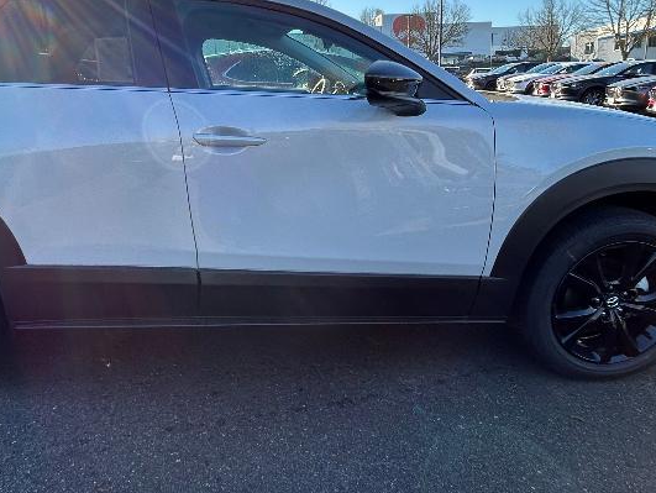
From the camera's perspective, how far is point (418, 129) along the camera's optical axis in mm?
2373

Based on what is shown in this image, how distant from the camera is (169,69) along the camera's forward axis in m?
2.23

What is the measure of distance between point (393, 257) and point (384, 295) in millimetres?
183

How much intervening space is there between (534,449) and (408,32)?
146 ft

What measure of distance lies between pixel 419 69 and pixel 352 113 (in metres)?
0.39

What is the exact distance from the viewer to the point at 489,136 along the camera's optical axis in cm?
246

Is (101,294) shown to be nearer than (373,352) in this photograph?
Yes

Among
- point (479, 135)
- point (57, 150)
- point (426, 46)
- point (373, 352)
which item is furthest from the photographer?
point (426, 46)

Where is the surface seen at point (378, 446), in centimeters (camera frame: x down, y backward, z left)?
(79, -232, -18)

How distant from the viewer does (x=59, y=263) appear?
224cm

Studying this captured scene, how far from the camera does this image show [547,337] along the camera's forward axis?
2801mm

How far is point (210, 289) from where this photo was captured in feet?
7.87

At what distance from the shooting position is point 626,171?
2.62 m

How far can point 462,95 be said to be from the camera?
8.16 feet

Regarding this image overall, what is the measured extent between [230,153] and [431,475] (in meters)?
1.45

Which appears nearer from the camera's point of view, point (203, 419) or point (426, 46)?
point (203, 419)

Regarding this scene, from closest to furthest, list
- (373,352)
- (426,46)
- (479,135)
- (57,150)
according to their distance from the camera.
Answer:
(57,150)
(479,135)
(373,352)
(426,46)

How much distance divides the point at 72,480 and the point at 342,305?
4.26ft

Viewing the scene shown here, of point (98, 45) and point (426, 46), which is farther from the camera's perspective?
point (426, 46)

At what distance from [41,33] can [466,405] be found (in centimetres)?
247

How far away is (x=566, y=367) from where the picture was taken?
112 inches

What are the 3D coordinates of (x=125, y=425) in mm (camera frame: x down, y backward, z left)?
(764, -2317, 880)

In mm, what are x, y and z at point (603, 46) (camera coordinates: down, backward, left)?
(-17282, -50113, -22990)
